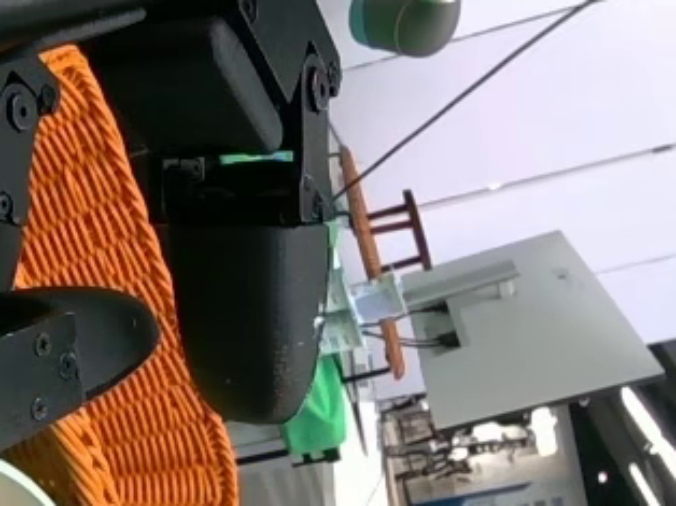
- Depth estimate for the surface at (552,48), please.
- 6.3 feet
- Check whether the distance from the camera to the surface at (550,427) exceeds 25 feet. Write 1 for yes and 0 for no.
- 0
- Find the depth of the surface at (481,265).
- 5.3 feet
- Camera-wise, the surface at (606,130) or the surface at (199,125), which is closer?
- The surface at (199,125)
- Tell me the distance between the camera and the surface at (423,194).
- 6.8 feet
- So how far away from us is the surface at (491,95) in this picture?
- 6.4 feet
